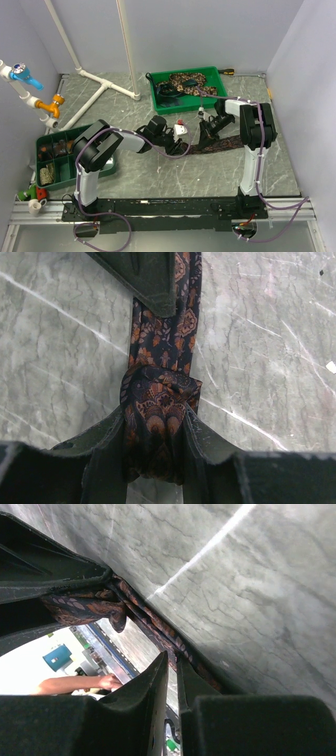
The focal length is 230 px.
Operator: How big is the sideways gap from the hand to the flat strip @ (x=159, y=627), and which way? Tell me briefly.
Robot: From here, 0.8cm to the left.
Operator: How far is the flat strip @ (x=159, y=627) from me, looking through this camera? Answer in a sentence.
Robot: It's roughly 14.0cm from the lens.
